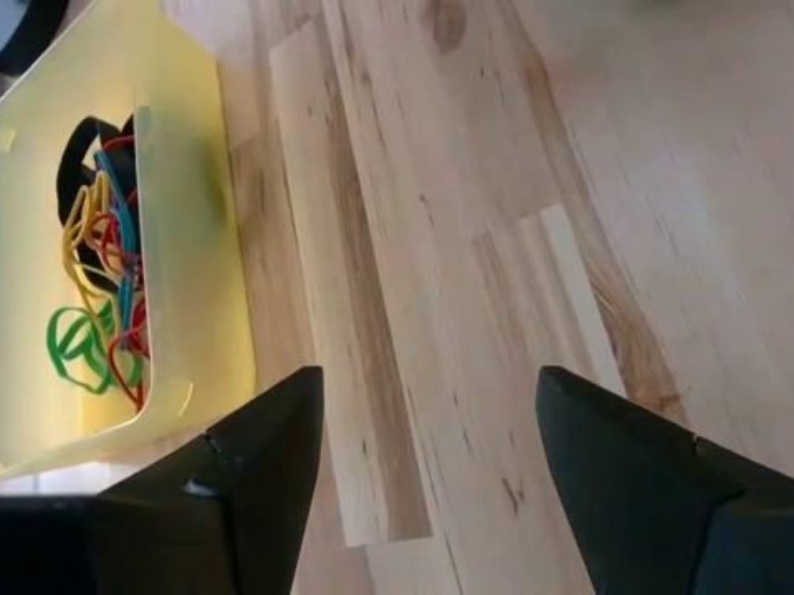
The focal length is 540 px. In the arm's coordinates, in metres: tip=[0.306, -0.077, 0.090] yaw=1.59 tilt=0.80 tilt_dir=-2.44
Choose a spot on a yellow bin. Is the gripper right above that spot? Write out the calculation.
Yellow bin: at (199, 248)
Where the gripper would land: (572, 411)
Offset right in the image ≈ -0.167 m
Offset up in the image ≈ 0.082 m
Image right, in the arm's axes = (cos(yaw), sin(yaw)) = (cos(1.59), sin(1.59)) = (-0.019, 1.000)
Image up, in the arm's axes = (-sin(yaw), cos(yaw)) = (-1.000, -0.019)
Move = offset right * image right + offset up * image up = -0.167 * (-0.019, 1.000) + 0.082 * (-1.000, -0.019) = (-0.079, -0.169) m
Goal = tip + move = (0.306, -0.077) + (-0.079, -0.169) = (0.227, -0.246) m
Distance to move = sqrt((-0.079)^2 + (-0.169)^2) = 0.187 m
Lined up (within 0.02 m)? 0.187 >= 0.02, so no
